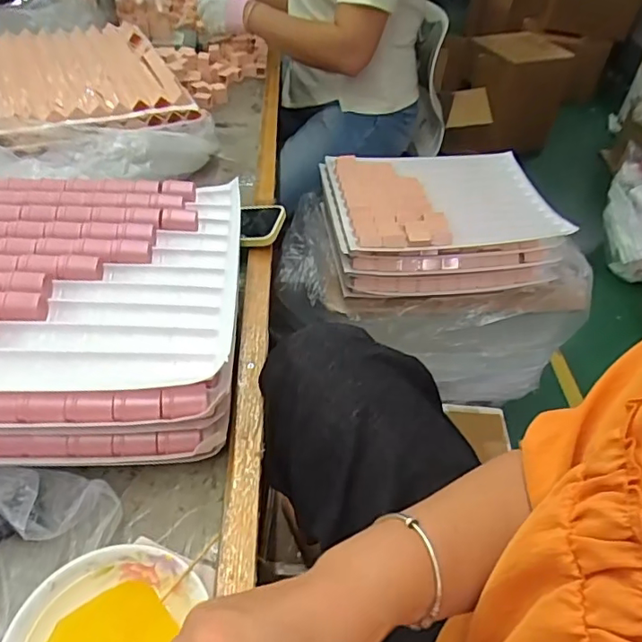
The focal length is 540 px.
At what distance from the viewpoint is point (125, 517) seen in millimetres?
445

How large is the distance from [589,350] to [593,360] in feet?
0.124

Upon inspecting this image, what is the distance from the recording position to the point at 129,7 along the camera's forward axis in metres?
1.288

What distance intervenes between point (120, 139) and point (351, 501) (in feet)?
1.840

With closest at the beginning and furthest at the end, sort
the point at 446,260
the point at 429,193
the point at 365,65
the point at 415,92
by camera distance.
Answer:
1. the point at 446,260
2. the point at 429,193
3. the point at 365,65
4. the point at 415,92

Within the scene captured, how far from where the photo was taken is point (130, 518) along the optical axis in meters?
0.443

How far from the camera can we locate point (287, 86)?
1.295m

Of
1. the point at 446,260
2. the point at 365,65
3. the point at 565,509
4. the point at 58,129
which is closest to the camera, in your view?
the point at 565,509

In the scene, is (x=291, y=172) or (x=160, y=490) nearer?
(x=160, y=490)

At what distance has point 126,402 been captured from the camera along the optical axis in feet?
1.316

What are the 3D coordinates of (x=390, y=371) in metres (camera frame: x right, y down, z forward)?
(0.063, 0.046, 0.487)

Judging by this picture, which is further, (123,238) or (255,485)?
(123,238)

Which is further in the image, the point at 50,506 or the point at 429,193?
the point at 429,193

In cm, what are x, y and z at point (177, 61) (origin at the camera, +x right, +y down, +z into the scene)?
(-28.1, -51.0, 105.1)

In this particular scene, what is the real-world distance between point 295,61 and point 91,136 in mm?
616

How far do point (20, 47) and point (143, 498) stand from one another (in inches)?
33.49

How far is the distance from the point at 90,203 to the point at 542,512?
1.666ft

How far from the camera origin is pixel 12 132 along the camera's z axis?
706 millimetres

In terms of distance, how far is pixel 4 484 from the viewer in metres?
0.412

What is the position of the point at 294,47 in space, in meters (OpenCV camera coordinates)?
(-0.055, -0.565, 1.107)

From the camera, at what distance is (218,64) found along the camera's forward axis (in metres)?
1.141

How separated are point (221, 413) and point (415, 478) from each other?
166mm

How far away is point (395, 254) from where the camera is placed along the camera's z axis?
0.898 metres
